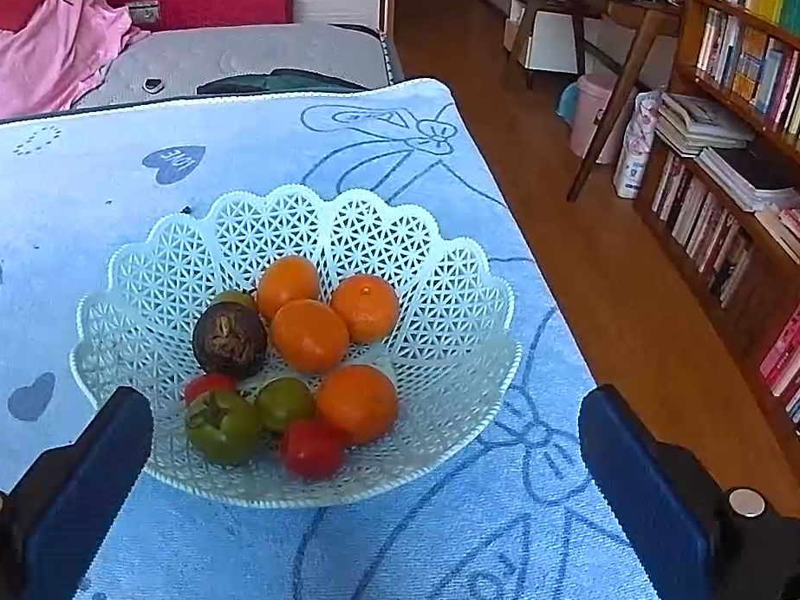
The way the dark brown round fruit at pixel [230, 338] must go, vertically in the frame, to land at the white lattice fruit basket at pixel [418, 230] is up.
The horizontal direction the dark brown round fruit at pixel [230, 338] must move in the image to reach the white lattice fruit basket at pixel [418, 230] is right.
